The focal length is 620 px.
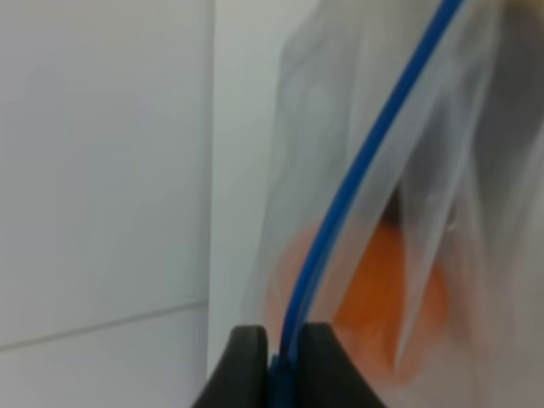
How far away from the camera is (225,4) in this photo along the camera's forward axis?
0.437m

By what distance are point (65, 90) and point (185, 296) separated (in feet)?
0.619

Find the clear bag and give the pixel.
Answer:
(466, 176)

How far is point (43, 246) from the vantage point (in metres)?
0.447

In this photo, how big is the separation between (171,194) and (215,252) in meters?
0.056

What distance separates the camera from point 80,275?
0.467 metres

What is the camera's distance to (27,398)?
508 millimetres

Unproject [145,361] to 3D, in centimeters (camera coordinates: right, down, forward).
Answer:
(-10.9, 13.6, 53.3)

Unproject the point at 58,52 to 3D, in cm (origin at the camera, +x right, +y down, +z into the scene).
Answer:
(-13.4, -9.5, 39.2)

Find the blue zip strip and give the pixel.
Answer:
[363,165]

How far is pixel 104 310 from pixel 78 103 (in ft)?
0.549

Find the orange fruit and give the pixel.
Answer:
(385, 299)

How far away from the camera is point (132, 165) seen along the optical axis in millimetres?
443

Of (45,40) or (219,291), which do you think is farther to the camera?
(219,291)

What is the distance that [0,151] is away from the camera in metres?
0.401

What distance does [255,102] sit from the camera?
1.403 feet

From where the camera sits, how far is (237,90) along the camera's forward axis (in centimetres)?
43.9

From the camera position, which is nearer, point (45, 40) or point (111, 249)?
point (45, 40)

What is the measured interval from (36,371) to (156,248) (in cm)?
14.6
